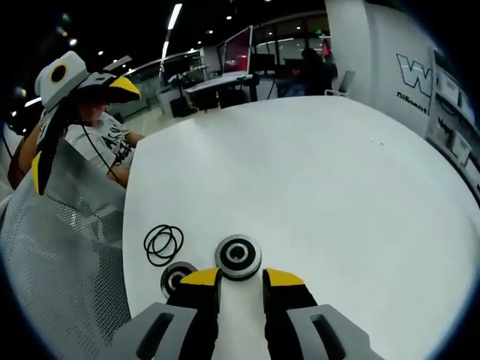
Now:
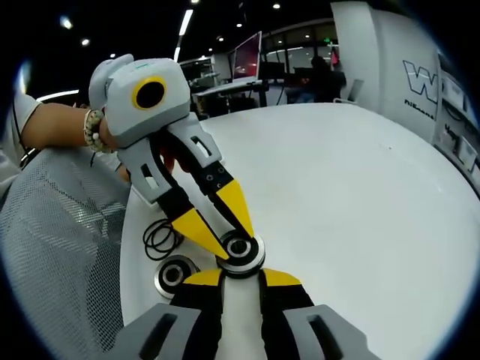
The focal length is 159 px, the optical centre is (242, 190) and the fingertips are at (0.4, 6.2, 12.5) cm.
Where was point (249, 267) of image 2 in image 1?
[247, 271]
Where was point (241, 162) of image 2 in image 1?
[234, 162]
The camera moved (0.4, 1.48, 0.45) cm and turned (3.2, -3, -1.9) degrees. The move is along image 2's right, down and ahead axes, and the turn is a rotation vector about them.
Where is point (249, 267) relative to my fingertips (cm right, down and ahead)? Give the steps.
Match in image 1: (247, 271)
Lens distortion: too large to triangulate
Depth ~ 11.2 cm
Right of the camera ~ 0.6 cm
Down from the camera ~ 5.9 cm
Offset = (right, down, depth) - fingertips = (0.6, 5.9, 11.2) - (0.4, 6.2, 12.5) = (0.2, -0.3, -1.3) cm
Between the fingers? yes
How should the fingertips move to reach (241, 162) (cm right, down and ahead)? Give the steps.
Match in image 1: (234, 162)
Lens distortion: small
Corrected for the turn = (234, 162) rotated by (-3.2, 3, 1.9) degrees = (243, 171)
Shift in y = 171 - 162 = 9 px, too small to triangulate
Depth ~ 26.0 cm
Right of the camera = (x - centre x) * depth / focal length = (241 - 242) * 26.0 / 159 = -0.2 cm
Down from the camera = (y - centre y) * depth / focal length = (162 - 190) * 26.0 / 159 = -4.6 cm
Offset = (right, down, depth) - fingertips = (-0.2, -4.6, 26.0) - (0.4, 6.2, 12.5) = (-0.6, -10.8, 13.5) cm
Between the fingers? no
